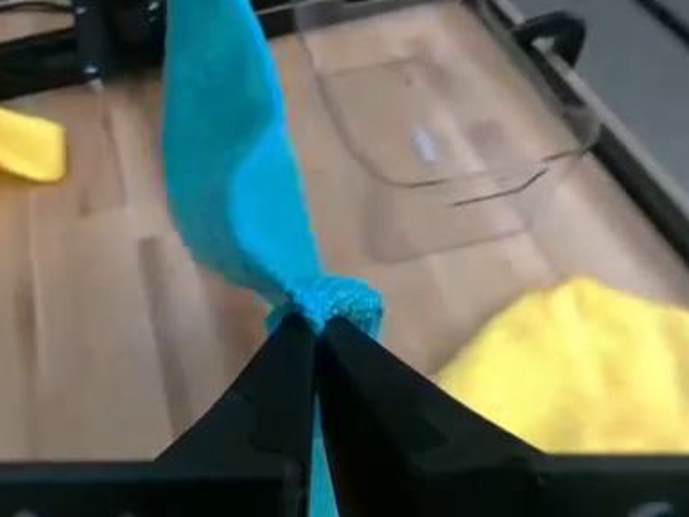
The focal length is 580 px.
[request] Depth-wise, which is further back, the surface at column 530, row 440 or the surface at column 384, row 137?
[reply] The surface at column 384, row 137
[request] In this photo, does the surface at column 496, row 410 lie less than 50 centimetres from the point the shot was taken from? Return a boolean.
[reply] True
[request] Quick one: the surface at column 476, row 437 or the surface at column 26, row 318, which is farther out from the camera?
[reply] The surface at column 26, row 318
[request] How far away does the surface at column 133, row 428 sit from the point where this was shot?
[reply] Around 39.0 centimetres
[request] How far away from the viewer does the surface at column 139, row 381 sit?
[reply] Around 40.8 centimetres
